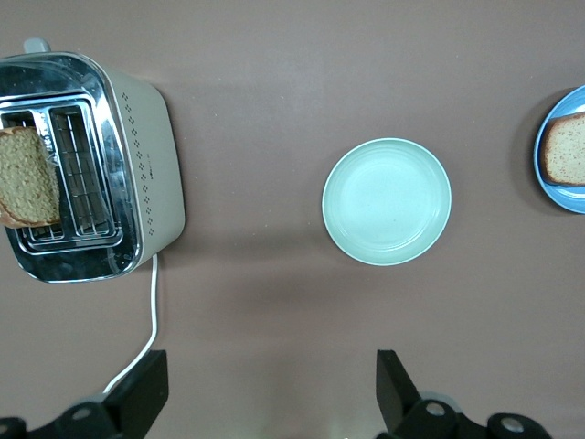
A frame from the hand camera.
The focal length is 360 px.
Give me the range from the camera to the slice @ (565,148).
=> 0.523 m
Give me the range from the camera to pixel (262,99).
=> 0.539 m
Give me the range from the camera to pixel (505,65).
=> 0.525 m
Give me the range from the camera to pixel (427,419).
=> 0.099 m
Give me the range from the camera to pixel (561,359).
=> 0.619 m
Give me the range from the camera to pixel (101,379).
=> 0.637 m
